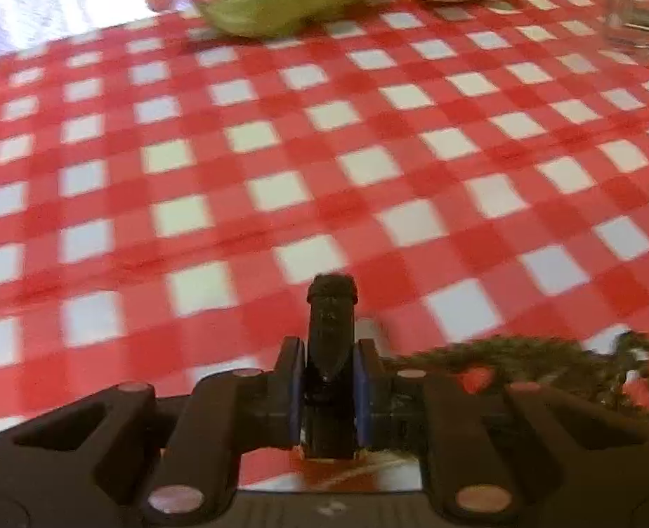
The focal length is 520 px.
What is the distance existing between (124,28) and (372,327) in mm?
383

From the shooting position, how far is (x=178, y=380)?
0.706 ft

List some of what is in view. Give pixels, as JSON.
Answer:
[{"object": "dark beaded chain", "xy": [548, 368]}]

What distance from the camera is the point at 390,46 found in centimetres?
39.1

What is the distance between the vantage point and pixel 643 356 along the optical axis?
8.24 inches

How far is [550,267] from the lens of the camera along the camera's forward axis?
249 mm

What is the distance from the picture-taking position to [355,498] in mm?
64

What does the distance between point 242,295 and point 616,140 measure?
0.27 meters

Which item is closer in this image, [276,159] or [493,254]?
[493,254]

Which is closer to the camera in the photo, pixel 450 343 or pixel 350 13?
pixel 450 343

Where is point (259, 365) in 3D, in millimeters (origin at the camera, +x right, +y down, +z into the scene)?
(-28, 43, 220)

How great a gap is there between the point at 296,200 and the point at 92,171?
0.13 m

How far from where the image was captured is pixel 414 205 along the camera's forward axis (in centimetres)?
27.8

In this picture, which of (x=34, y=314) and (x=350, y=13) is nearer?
(x=34, y=314)

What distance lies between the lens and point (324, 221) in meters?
0.27

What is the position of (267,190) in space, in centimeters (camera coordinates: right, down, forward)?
(-3.2, -4.0, 29.0)

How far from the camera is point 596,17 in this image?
440mm

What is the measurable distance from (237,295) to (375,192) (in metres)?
0.10
